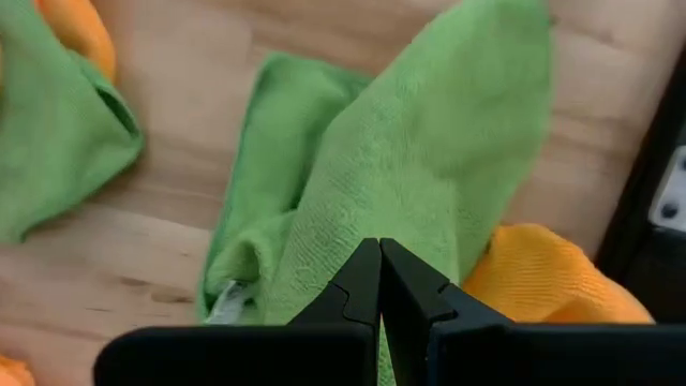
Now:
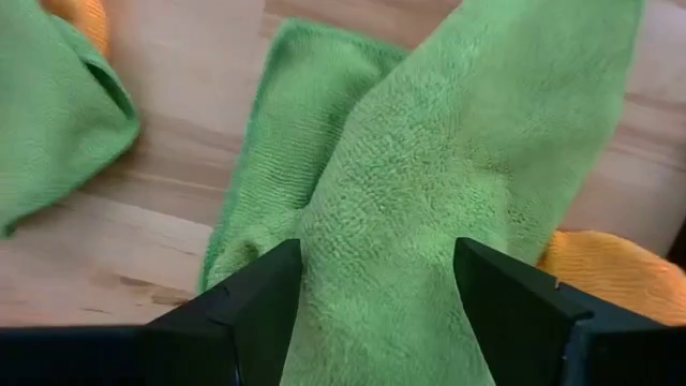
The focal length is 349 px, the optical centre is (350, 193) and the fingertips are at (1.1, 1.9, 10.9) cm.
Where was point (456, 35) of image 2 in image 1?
[406, 67]
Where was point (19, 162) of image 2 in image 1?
[37, 176]
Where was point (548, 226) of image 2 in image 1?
[490, 222]
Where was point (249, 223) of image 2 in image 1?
[244, 225]
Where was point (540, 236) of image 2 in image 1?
[484, 230]
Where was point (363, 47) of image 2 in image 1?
[335, 75]
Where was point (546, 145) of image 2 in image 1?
[486, 153]
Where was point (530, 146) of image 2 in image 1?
[473, 154]
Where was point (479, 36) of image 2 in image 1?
[424, 69]
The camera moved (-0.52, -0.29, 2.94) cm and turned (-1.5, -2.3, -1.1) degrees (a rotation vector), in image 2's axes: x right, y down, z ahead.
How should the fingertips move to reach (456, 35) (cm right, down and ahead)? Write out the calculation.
Match in image 1: (406, 67)
Lens distortion: small
Without the rotation = (406, 67) rotated by (1.5, 2.3, 1.1) degrees = (424, 57)
Parallax in x = 424 - 456 = -32 px
Pixels from centre = 424 - 350 = 74 px
Depth = (focal length * move right - pixels from centre * move ahead) / parallax = (349 * (-0.52) - 74 * 2.94) / (-32) = (-181.48 - 217.56) / (-32) = -399.04 / (-32) = 12.5 cm
Right of the camera = (x - centre x) * depth / focal length = (456 - 350) * 12.5 / 349 = 3.8 cm
Down from the camera = (y - centre y) * depth / focal length = (35 - 193) * 12.5 / 349 = -5.7 cm
From the fingertips = (right, down, depth) - fingertips = (3.8, -5.7, 12.5) - (1.1, 1.9, 10.9) = (2.7, -7.6, 1.6) cm
Is that point where the fingertips would close? no
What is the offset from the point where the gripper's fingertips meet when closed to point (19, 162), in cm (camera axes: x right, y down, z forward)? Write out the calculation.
Match in image 1: (37, 176)
Lens distortion: small
Without the rotation = (37, 176) rotated by (1.5, 2.3, 1.1) degrees = (61, 162)
Parallax in x = 61 - 19 = 42 px
Pixels from centre = 61 - 350 = -289 px
Depth = (focal length * move right - pixels from centre * move ahead) / parallax = (349 * (-0.52) - (-289) * 2.94) / 42 = (-181.48 - (-849.66)) / 42 = 668.18 / 42 = 15.9 cm
Right of the camera ~ -15.3 cm
Down from the camera ~ -1.5 cm
From the fingertips = (right, down, depth) - fingertips = (-15.3, -1.5, 15.9) - (1.1, 1.9, 10.9) = (-16.4, -3.4, 5.0) cm
Is that point where the fingertips would close? no
